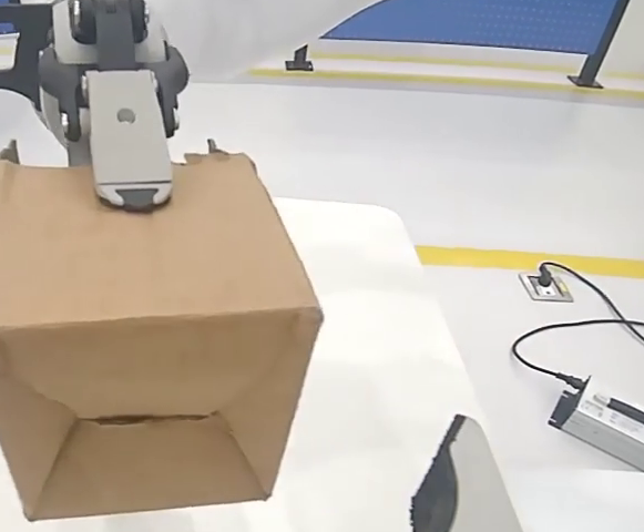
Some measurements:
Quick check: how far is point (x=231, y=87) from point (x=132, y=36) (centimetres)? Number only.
282.6
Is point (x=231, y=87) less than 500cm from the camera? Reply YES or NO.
YES
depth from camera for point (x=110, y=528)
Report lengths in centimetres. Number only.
29.0
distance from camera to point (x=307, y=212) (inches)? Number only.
26.5
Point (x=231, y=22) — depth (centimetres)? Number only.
28.1
